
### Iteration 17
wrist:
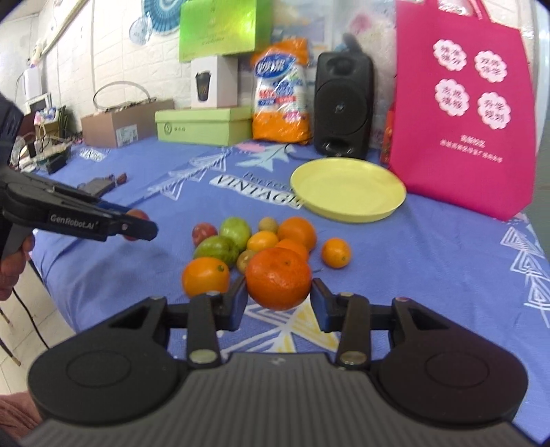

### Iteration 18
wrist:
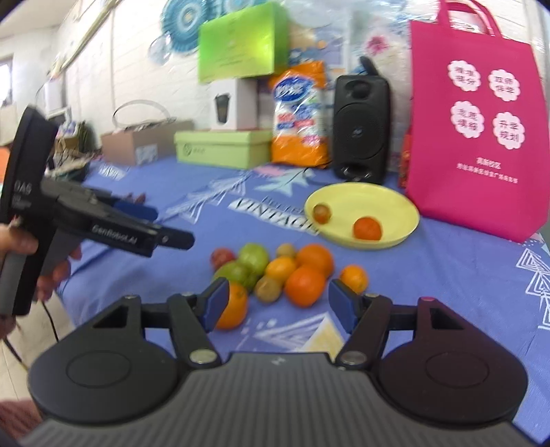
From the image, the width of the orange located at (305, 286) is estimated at 3.6 centimetres.
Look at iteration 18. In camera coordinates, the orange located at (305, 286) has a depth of 23.3 centimetres.
